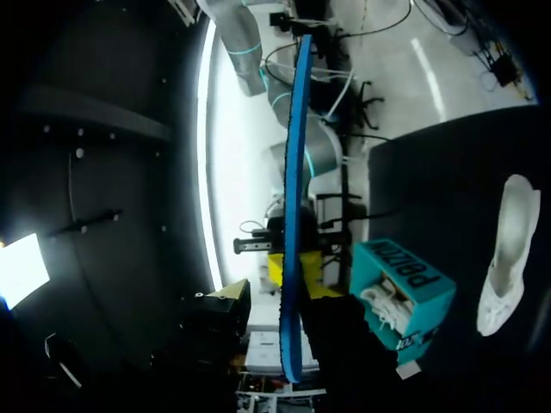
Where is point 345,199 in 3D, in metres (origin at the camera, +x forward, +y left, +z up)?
(3.020, -1.200, 0.218)

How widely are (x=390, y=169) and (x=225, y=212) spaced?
9.708 ft

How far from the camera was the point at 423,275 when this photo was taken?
330mm

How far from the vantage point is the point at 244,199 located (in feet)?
10.289

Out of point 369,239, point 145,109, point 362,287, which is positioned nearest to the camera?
point 362,287

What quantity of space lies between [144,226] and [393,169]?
2.973 metres

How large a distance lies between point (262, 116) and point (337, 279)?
3.423m

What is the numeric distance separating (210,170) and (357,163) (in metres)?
2.498

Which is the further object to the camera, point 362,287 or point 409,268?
point 362,287

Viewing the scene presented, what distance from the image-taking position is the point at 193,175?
2650 millimetres

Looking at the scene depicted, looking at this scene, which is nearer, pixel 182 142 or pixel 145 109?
pixel 145 109

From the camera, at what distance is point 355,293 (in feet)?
2.209

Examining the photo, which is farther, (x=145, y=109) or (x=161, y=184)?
(x=161, y=184)

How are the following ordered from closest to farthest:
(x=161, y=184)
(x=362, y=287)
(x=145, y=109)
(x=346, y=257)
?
(x=362, y=287), (x=145, y=109), (x=161, y=184), (x=346, y=257)

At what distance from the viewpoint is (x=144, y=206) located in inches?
88.19

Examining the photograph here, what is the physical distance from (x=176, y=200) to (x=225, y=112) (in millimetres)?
1818

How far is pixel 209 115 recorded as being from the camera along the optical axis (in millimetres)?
2886

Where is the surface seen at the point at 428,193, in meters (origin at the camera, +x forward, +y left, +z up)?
(0.386, -0.434, 0.053)

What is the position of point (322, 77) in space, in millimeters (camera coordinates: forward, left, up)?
(2342, -750, 2214)

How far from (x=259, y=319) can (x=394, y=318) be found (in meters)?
3.399

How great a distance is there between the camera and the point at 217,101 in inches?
111.41

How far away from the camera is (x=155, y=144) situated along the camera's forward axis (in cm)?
231.5

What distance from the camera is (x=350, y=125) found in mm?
2467
